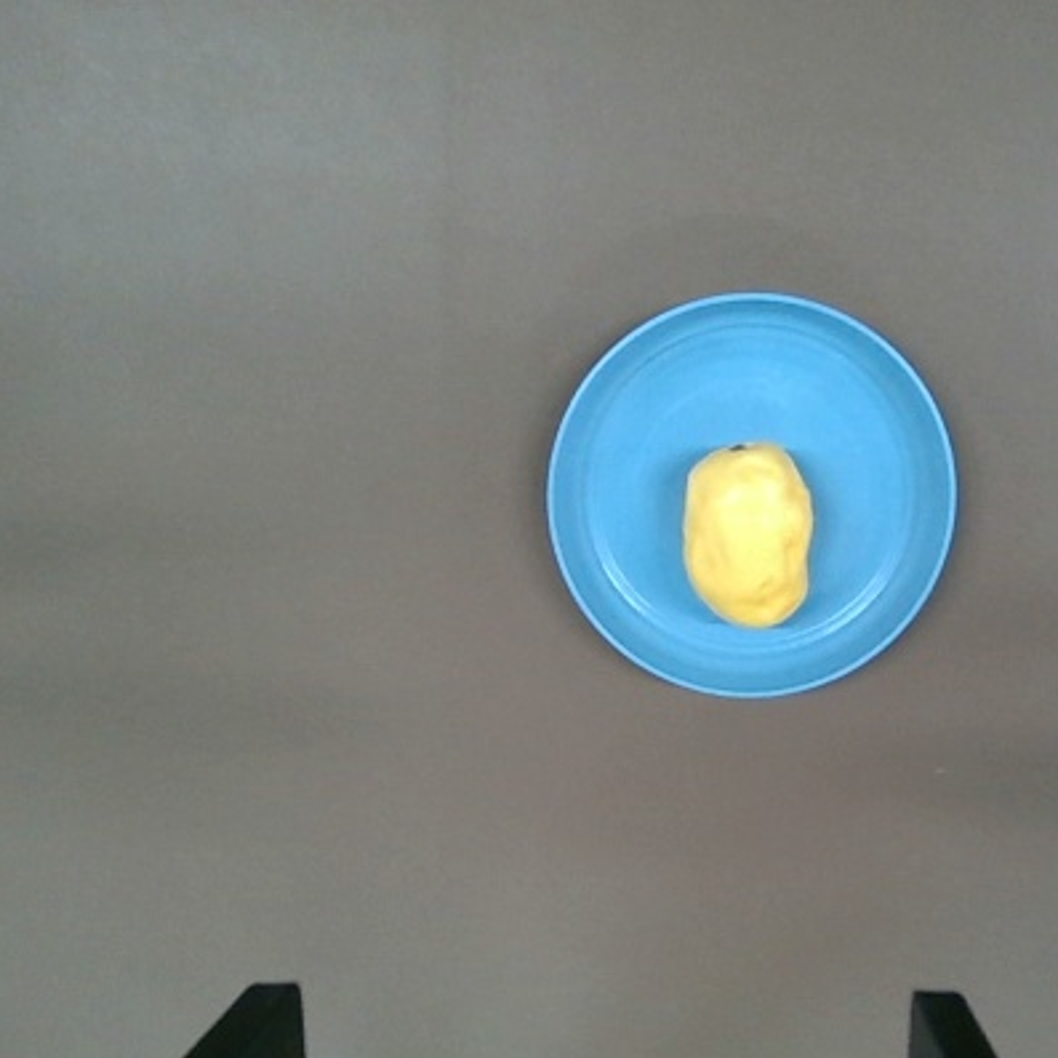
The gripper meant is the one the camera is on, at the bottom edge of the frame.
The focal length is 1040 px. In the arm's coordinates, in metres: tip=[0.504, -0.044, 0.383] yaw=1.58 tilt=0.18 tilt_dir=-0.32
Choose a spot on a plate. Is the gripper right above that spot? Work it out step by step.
Plate: pixel (744, 366)
Going straight down, the gripper lands at: (695, 564)
Gap right in the image: about 0.023 m
Gap up in the image: about 0.090 m
Image right, in the arm's axes = (cos(yaw), sin(yaw)) = (cos(1.58), sin(1.58)) = (-0.009, 1.000)
Image up, in the arm's axes = (-sin(yaw), cos(yaw)) = (-1.000, -0.009)
Move = gap right * image right + gap up * image up = 0.023 * (-0.009, 1.000) + 0.090 * (-1.000, -0.009) = (-0.090, 0.022) m
Goal = tip + move = (0.504, -0.044) + (-0.090, 0.022) = (0.414, -0.022) m
Distance to move = sqrt((-0.090)^2 + 0.022^2) = 0.093 m
Lined up (within 0.02 m)? 0.093 >= 0.02, so no
